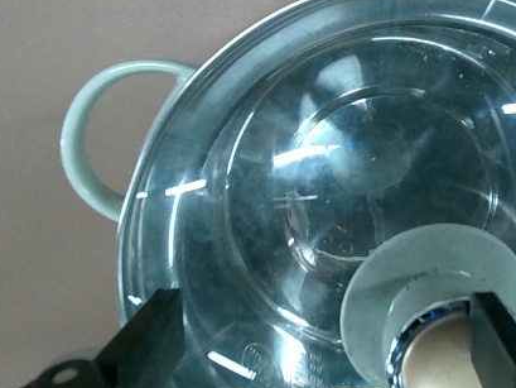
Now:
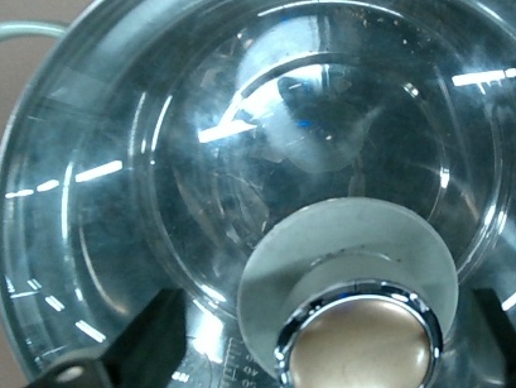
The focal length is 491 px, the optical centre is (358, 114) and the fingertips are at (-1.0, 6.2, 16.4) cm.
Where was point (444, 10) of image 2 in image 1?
[498, 47]
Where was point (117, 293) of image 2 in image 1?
[204, 308]
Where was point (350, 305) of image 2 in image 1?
[456, 319]
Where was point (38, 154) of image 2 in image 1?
[157, 179]
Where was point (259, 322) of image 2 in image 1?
[359, 333]
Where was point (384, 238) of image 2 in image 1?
[471, 260]
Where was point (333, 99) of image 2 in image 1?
[387, 127]
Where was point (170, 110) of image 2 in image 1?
[243, 141]
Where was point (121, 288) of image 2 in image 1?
[206, 303]
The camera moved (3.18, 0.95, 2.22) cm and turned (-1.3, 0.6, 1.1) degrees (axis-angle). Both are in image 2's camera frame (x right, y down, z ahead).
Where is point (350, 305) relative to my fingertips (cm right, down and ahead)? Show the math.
In image 1: (456, 319)
Lens distortion: small
Without the rotation = (456, 319) rotated by (1.3, -0.6, -1.1) degrees = (454, 304)
Disparity in x = 454 - 350 = 104 px
Pixels from centre = 454 - 358 = 96 px
Depth = (focal length * move right - pixels from centre * move ahead) / disparity = (491 * 3.18 - 96 * 2.22) / 104 = (1561.38 - 213.12) / 104 = 1348.26 / 104 = 13.0 cm
Right of the camera = (x - centre x) * depth / focal length = (350 - 358) * 13.0 / 491 = -0.2 cm
Down from the camera = (y - centre y) * depth / focal length = (305 - 114) * 13.0 / 491 = 5.1 cm
Offset = (right, down, depth) - fingertips = (-0.2, 5.1, 13.0) - (-1.0, 6.2, 16.4) = (0.8, -1.1, -3.4) cm
If I closed now, would that point be between the fingertips? maybe
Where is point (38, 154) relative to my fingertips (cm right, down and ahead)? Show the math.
In image 1: (157, 179)
Lens distortion: small
Without the rotation = (157, 179) rotated by (1.3, -0.6, -1.1) degrees = (153, 172)
Disparity in x = 153 - 38 = 115 px
Pixels from centre = 153 - 358 = -205 px
Depth = (focal length * move right - pixels from centre * move ahead) / disparity = (491 * 3.18 - (-205) * 2.22) / 115 = (1561.38 - (-455.1)) / 115 = 2016.48 / 115 = 17.5 cm
Right of the camera = (x - centre x) * depth / focal length = (38 - 358) * 17.5 / 491 = -11.4 cm
Down from the camera = (y - centre y) * depth / focal length = (154 - 114) * 17.5 / 491 = 1.4 cm
Offset = (right, down, depth) - fingertips = (-11.4, 1.4, 17.5) - (-1.0, 6.2, 16.4) = (-10.4, -4.8, 1.1) cm
If I closed now, would that point be between the fingertips? no
